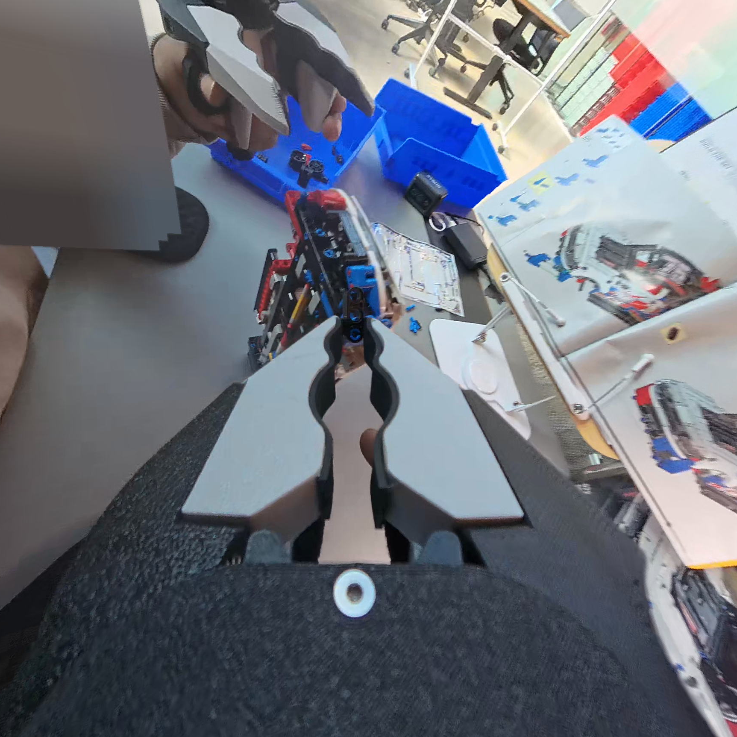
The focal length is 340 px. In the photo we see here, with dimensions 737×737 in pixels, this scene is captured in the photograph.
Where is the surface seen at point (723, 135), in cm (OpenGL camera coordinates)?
(38.1, 25.3, -37.2)

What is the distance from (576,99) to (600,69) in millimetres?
333

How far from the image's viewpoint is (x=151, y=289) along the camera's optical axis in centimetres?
40.9

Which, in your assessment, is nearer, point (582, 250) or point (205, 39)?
point (205, 39)

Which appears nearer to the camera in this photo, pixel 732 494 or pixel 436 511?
pixel 436 511

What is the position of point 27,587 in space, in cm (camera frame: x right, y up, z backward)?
(-26.1, -16.6, -26.2)

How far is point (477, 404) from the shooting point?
9.1 cm

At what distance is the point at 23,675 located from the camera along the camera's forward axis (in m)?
0.241

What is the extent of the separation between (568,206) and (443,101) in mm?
3306

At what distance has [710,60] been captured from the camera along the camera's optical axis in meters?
3.046

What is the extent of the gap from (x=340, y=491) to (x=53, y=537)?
0.875ft

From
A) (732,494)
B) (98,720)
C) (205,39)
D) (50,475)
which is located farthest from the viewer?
(732,494)

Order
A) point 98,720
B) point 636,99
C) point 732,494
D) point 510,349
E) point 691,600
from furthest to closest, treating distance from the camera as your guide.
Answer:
point 636,99 → point 510,349 → point 691,600 → point 732,494 → point 98,720

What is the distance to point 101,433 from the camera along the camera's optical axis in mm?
331

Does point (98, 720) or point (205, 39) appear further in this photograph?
point (205, 39)

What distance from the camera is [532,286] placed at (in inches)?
18.05

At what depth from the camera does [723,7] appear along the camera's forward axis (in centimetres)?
296.0

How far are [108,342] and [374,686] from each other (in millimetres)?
434

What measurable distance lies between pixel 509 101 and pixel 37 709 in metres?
4.626

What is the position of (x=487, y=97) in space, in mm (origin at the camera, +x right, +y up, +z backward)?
(1215, 2786, -3431)

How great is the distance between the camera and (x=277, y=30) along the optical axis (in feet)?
0.705

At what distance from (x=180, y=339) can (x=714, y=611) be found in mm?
659

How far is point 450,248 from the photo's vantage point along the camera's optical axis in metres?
0.744
